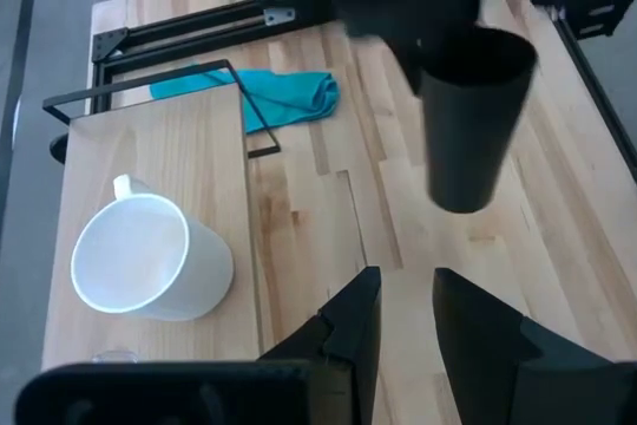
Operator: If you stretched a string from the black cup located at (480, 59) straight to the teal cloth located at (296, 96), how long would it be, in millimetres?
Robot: 366 mm.
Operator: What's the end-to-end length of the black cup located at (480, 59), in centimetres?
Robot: 14.2 cm.
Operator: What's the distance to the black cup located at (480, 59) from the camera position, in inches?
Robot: 10.4 in.
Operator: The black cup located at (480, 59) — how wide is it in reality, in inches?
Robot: 2.5 in.
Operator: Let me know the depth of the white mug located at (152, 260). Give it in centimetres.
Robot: 31.1 cm.
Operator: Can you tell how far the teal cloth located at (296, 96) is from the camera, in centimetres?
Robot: 57.0 cm.
